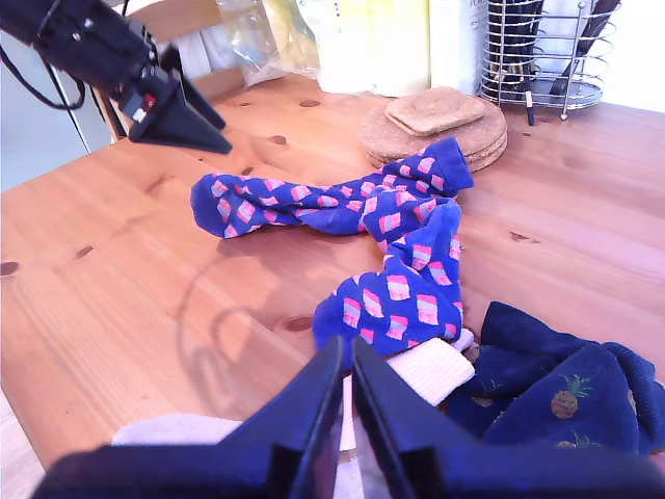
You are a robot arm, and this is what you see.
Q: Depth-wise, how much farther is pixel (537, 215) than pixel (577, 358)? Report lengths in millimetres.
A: 191
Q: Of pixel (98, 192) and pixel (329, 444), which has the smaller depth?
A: pixel (329, 444)
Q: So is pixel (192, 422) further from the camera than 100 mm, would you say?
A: Yes
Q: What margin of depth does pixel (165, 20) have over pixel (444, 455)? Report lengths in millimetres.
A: 734
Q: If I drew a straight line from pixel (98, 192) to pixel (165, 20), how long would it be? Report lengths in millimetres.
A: 349
